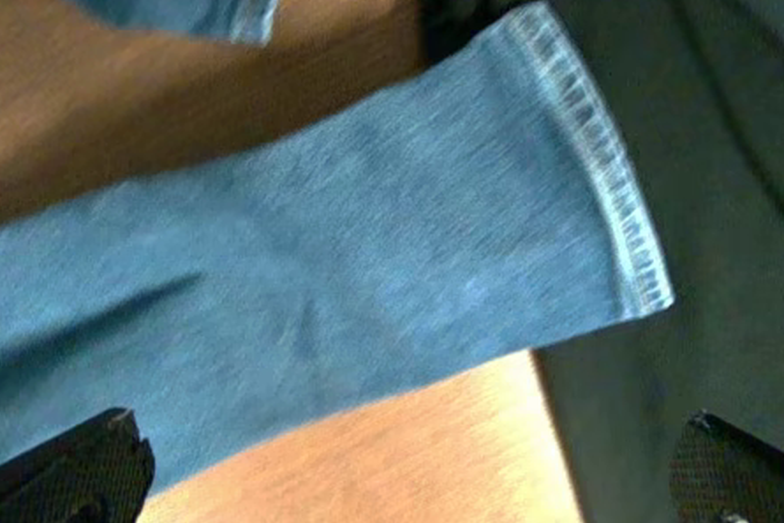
> Which side would I find the dark garment at x=772, y=34 on relative to my fingers, left or right?
right
> Please check if the fingers are aligned to the denim at x=256, y=289 within 50 millimetres.
Nope
> Teleop check — nudging the hand 110 millimetres forward, would it still be short of the dark garment at x=772, y=34?
Yep
> Forward distance along the approach axis, fingertips to the denim at x=256, y=289 in mm? Leave out the unit.
146
